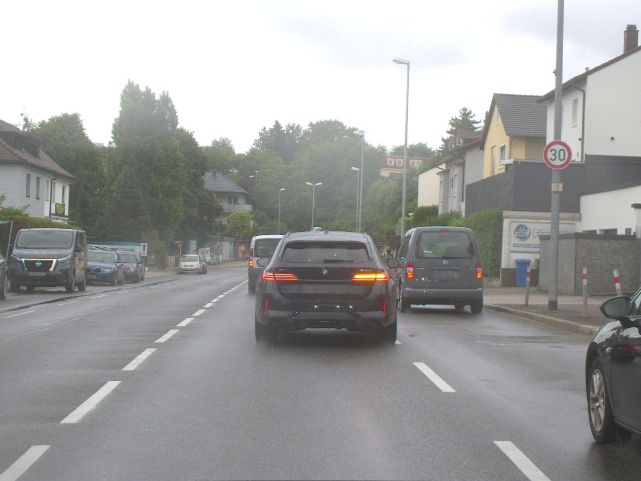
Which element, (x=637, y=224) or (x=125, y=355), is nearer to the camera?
(x=125, y=355)

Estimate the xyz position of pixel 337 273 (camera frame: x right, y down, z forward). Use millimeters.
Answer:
(218, 414, 17146)

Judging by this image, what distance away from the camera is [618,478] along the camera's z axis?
8.49m

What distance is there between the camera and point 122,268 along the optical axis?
55798mm

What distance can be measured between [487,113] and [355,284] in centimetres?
1205

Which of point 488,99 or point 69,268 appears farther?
point 69,268

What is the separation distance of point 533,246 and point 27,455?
1801 inches

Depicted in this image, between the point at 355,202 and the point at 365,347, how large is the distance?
1820 mm

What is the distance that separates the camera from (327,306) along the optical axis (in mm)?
16869

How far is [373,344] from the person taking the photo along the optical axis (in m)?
18.2

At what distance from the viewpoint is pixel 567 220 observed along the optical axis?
5348cm

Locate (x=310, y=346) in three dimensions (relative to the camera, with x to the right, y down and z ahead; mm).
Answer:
(-130, 1330, 17256)

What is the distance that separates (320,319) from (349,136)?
2300mm

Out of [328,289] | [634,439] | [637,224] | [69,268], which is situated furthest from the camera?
[637,224]

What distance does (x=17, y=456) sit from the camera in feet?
29.0

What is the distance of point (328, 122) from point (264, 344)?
9.45 ft

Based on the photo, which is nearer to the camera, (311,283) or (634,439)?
(634,439)

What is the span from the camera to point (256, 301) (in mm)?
17185

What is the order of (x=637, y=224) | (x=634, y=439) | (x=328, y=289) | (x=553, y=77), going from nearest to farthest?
(x=634, y=439) → (x=328, y=289) → (x=553, y=77) → (x=637, y=224)

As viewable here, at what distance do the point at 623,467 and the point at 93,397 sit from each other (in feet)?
16.7

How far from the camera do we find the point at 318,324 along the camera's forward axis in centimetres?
1718

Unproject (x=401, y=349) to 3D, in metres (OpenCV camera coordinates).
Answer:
(1.02, 1.36, 17.31)

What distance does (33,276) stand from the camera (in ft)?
131
